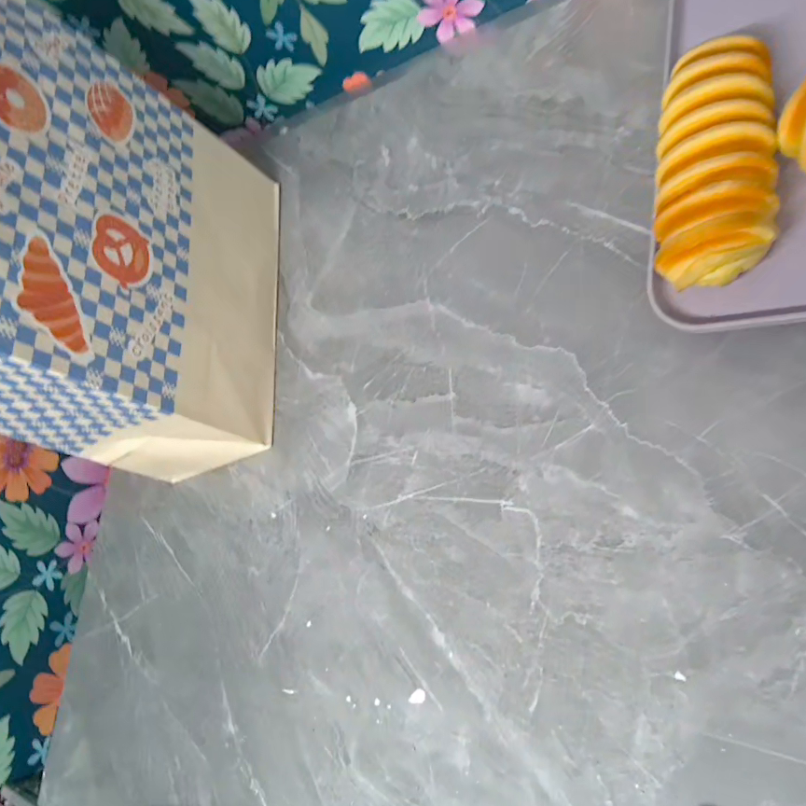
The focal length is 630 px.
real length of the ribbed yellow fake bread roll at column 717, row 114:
6 in
